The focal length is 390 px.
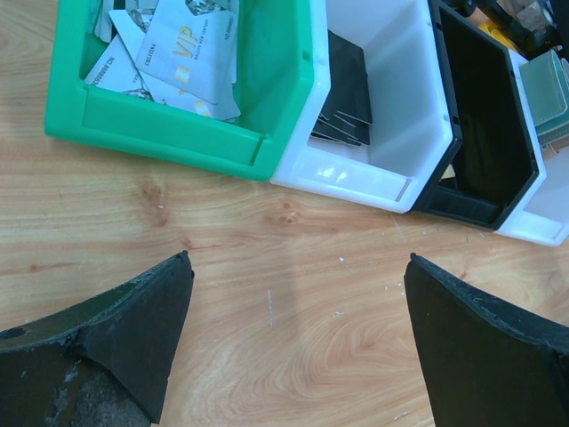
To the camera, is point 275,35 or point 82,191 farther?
point 275,35

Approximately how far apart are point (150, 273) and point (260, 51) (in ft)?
0.621

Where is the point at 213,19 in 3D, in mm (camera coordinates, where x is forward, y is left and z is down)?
(277, 50, -139)

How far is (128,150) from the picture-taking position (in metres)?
0.207

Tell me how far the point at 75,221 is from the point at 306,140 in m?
0.134

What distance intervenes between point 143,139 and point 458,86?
0.326 meters

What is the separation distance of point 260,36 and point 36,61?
134 mm

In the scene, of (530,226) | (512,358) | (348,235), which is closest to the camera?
(512,358)

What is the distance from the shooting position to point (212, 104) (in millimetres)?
256

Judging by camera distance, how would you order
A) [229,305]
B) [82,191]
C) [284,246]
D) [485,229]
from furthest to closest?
1. [485,229]
2. [284,246]
3. [229,305]
4. [82,191]

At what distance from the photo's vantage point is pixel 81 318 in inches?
3.38

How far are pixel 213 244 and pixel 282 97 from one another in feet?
0.319

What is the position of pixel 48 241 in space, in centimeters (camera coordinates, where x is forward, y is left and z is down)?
(19.7, 11.8, 1.4)

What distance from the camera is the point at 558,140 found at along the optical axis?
0.360 metres

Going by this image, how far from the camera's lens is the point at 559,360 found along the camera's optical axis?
0.195 ft

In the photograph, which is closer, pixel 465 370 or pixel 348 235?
pixel 465 370

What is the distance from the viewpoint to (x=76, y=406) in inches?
2.87

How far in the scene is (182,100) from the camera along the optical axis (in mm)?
244

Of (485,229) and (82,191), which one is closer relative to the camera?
(82,191)

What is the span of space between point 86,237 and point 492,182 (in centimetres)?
34.1

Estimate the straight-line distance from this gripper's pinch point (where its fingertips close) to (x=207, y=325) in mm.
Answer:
100

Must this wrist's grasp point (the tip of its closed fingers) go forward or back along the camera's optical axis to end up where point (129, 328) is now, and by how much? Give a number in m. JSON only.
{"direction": "back", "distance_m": 0.054}

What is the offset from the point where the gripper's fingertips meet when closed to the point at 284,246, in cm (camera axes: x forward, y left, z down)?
(11.6, 0.6, 0.4)

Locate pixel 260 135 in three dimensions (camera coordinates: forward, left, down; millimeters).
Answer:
(222, 13, -45)

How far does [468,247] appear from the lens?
0.373m

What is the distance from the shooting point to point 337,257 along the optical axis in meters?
0.286

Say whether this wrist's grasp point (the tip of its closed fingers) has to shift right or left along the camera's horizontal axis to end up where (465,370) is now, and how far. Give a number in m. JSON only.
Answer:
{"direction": "right", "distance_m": 0.039}
